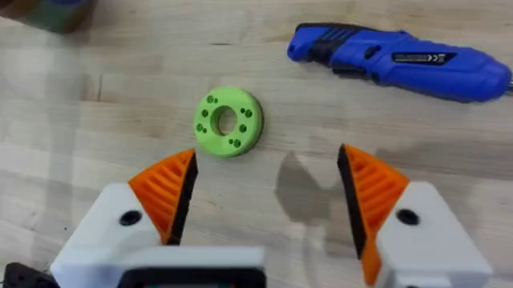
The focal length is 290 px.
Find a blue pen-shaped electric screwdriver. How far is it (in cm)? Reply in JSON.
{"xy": [454, 73], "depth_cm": 25.7}
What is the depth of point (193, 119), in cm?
40.0
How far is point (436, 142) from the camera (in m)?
0.291
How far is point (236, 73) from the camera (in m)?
0.382
